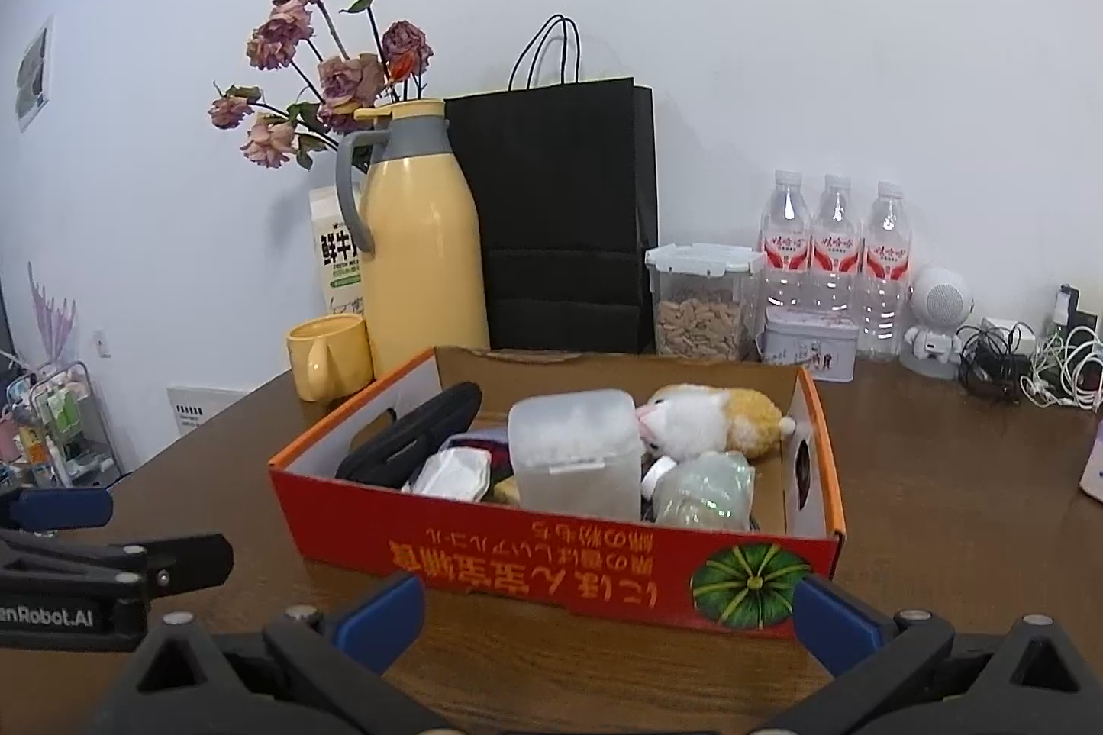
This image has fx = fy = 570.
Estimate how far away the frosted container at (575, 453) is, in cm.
27.8
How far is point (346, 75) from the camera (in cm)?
47.9
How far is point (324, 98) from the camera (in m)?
0.497
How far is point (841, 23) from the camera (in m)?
0.504
